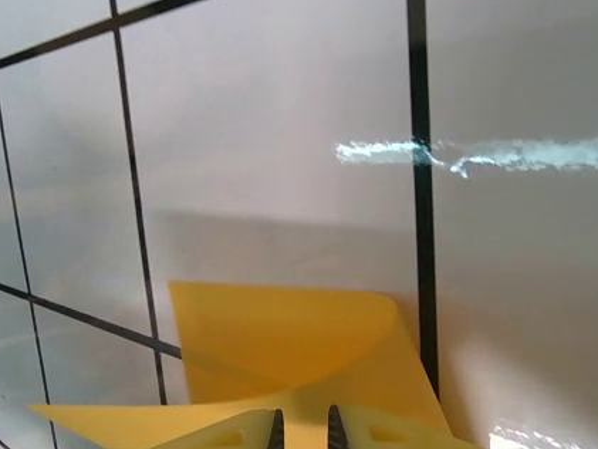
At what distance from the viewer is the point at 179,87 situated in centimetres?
14.9

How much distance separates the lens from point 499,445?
0.104 m

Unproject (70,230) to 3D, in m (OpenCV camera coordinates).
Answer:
(-0.085, 0.002, 0.208)

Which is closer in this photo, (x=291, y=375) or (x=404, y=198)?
(x=404, y=198)

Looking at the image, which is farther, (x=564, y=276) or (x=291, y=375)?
(x=291, y=375)

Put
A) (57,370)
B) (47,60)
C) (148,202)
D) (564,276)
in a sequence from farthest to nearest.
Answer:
(57,370) > (47,60) > (148,202) > (564,276)

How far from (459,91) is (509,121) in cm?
1.0

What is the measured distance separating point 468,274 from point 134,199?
11.0cm

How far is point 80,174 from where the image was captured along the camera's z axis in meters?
0.195

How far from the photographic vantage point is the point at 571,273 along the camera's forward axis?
0.090 m

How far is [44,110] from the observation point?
205 mm

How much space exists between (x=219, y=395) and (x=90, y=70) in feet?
0.358

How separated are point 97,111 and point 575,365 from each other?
15.3cm

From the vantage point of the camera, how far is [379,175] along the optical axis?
0.111 meters

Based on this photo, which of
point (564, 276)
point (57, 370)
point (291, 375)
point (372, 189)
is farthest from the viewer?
point (57, 370)

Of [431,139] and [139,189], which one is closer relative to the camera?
[431,139]

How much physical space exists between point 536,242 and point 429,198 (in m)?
0.021

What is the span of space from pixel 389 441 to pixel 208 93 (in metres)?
0.097

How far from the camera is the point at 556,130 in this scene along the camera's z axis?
8.8 cm

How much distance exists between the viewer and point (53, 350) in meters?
0.241

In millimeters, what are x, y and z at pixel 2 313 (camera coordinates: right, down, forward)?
(-148, 44, 276)

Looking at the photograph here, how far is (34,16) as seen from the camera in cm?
19.7

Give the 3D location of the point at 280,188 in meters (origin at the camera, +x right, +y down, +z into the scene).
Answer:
(-0.004, -0.008, 0.130)
